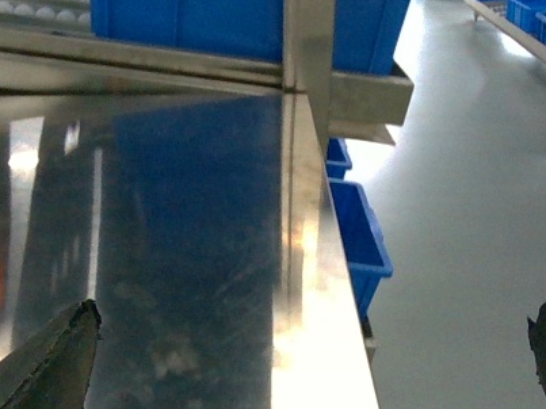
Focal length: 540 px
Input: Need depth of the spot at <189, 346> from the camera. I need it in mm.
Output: 345 mm.
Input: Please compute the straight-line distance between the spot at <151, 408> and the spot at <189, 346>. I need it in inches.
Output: 2.0 in.
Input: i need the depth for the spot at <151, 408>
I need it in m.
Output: 0.304 m.
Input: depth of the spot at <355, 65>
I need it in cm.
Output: 81.5 cm.
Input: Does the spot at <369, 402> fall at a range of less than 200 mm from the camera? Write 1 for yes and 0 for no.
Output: 0
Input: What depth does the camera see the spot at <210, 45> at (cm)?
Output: 80.2 cm.
